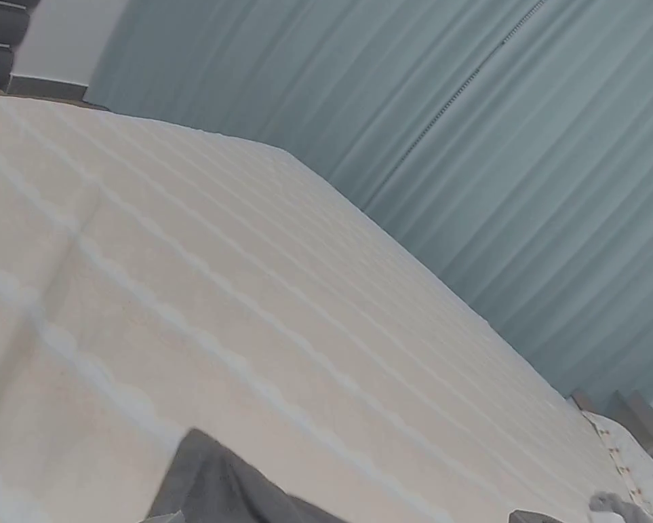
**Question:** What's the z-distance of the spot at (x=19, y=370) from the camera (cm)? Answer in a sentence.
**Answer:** Seen from the camera, the spot at (x=19, y=370) lies at a depth of 13.4 cm.

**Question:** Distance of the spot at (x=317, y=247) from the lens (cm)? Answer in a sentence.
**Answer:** The camera sees the spot at (x=317, y=247) at a depth of 57.3 cm.

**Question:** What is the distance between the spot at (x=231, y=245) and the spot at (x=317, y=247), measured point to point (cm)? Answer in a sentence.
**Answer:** The direct distance between the spot at (x=231, y=245) and the spot at (x=317, y=247) works out to 20.8 cm.

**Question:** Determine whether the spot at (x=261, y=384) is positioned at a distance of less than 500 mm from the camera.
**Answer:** yes

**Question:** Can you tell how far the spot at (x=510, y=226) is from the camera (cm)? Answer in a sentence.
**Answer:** From where the picture was taken, the spot at (x=510, y=226) is about 133.9 cm away.

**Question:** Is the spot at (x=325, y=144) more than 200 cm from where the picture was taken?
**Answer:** no

